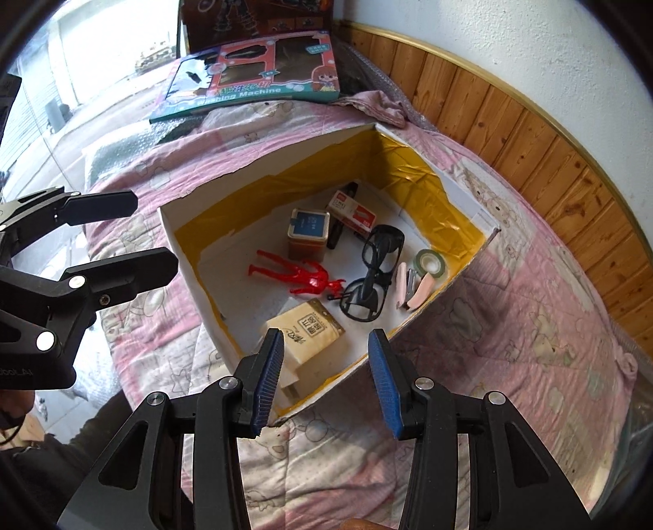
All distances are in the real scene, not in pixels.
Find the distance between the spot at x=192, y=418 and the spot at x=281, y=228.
30.8 centimeters
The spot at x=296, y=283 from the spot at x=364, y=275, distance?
9.0 centimeters
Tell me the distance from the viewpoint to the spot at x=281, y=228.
35.2 centimeters
